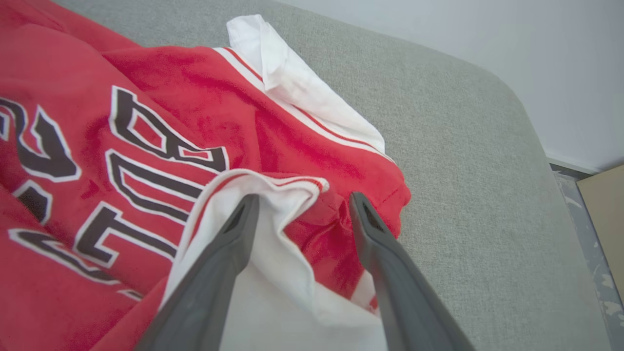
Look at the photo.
**Which has more distance from the camera: the surface at <392, 76> or the surface at <496, 217>?
a) the surface at <496, 217>
b) the surface at <392, 76>**
b

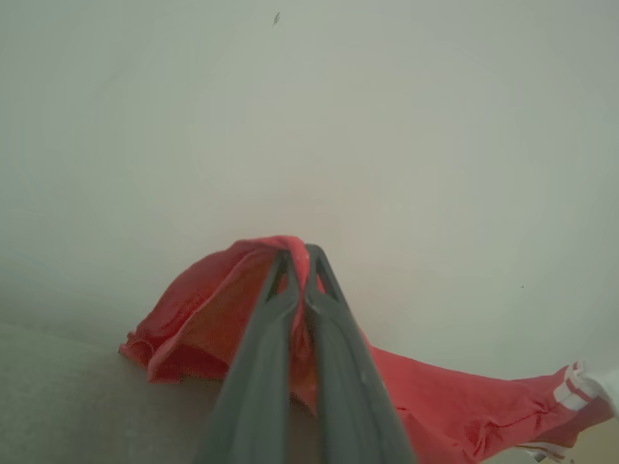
**Which has more distance from the camera: the surface at <300, 159> or the surface at <89, 149>?
a) the surface at <300, 159>
b) the surface at <89, 149>**
a

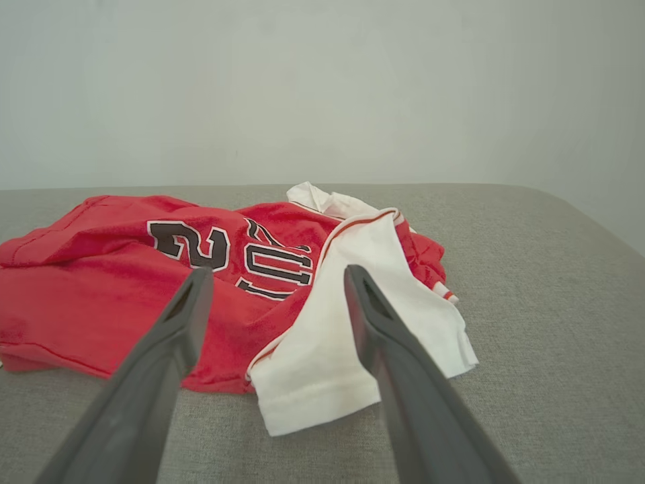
**Which has more distance from the camera: the white sleeve seen at <324, 363> or the surface at <236, 257>?
a) the surface at <236, 257>
b) the white sleeve seen at <324, 363>**
a

